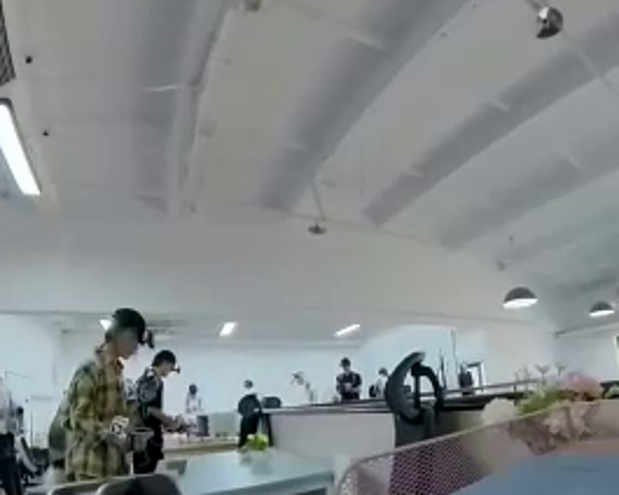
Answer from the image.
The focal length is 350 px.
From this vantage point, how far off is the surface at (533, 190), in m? 4.133
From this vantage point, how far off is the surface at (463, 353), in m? 4.858
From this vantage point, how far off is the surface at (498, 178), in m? 4.113
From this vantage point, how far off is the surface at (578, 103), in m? 2.821
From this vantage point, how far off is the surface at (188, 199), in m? 4.556
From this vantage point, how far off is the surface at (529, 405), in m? 0.401
